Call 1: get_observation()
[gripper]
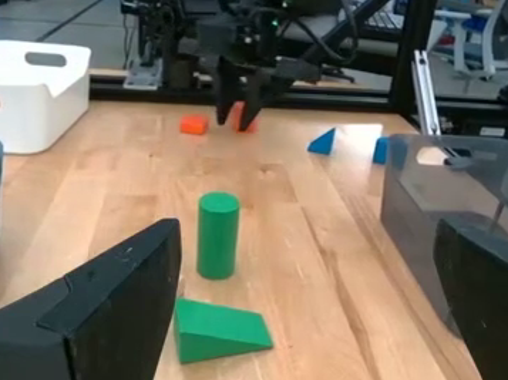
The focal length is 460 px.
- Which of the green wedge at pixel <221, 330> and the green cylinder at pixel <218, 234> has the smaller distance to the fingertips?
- The green wedge
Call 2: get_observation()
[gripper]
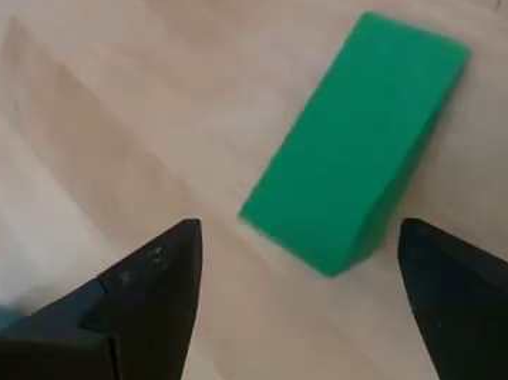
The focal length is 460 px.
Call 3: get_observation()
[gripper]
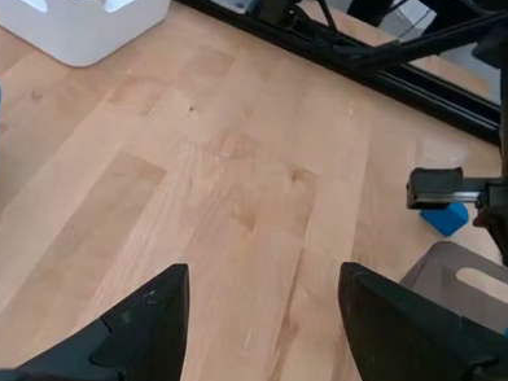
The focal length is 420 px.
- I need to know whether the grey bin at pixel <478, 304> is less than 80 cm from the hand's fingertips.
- Yep
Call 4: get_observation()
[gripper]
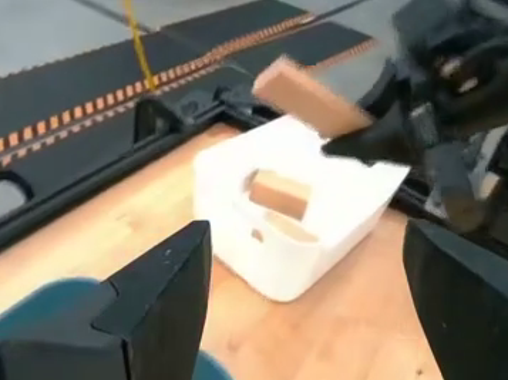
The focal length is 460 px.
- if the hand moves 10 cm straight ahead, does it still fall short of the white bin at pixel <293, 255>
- Yep
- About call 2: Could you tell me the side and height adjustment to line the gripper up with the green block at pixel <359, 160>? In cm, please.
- Right: 1 cm, then up: 2 cm
